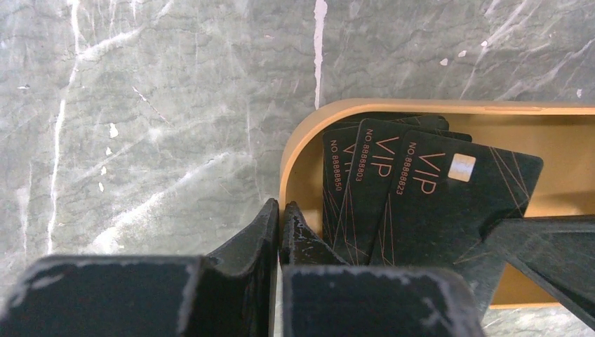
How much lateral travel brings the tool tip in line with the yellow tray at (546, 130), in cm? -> Roughly 14.6 cm right for the yellow tray at (546, 130).
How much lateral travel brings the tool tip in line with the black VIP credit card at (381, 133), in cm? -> Roughly 4.3 cm right for the black VIP credit card at (381, 133).
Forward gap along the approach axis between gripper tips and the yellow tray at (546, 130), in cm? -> About 4.4 cm.
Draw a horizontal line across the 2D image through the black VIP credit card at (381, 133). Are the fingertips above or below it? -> In the 2D image, the fingertips are below the black VIP credit card at (381, 133).
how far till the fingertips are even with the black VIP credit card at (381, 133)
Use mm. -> Looks like 16 mm.
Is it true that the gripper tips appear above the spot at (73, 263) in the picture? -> Yes.
